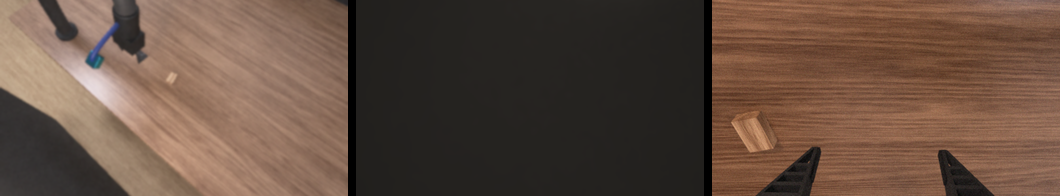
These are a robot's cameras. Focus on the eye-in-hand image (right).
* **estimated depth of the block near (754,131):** 9.8 inches
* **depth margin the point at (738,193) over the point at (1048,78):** 2.2 inches
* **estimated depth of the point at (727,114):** 9.9 inches
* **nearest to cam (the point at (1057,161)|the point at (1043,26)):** the point at (1043,26)
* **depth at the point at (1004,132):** 11.6 inches
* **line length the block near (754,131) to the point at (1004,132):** 10.9 inches
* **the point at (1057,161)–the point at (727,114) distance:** 15.9 inches
